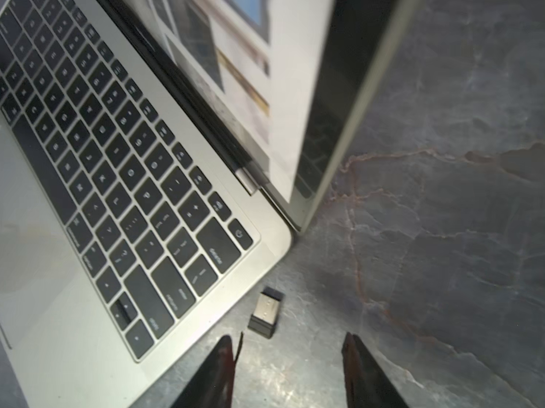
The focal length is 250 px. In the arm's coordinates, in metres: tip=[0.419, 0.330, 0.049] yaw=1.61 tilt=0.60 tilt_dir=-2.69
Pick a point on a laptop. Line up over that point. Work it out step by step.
Laptop: pixel (144, 131)
Where the gripper would land: (306, 320)
Offset right in the picture ~ -0.101 m
Offset up in the picture ~ 0.101 m
Picture right, in the arm's axes = (cos(yaw), sin(yaw)) = (cos(1.61), sin(1.61)) = (-0.039, 0.999)
Picture up, in the arm's axes = (-sin(yaw), cos(yaw)) = (-0.999, -0.039)
Move = offset right * picture right + offset up * picture up = -0.101 * (-0.039, 0.999) + 0.101 * (-0.999, -0.039) = (-0.097, -0.105) m
New position = tip + move = (0.419, 0.330) + (-0.097, -0.105) = (0.322, 0.225) m
Length of the move = sqrt((-0.097)**2 + (-0.105)**2) = 0.143 m
Lined up already (within 0.02 m)? 0.143 >= 0.02, so no
